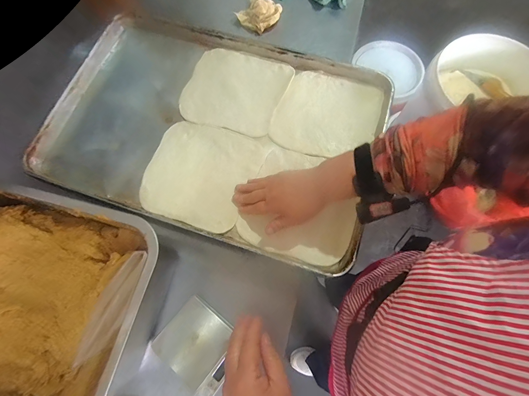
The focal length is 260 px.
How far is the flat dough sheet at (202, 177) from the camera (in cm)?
47.6
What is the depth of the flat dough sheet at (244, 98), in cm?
52.9
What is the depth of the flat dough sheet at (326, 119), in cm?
50.9
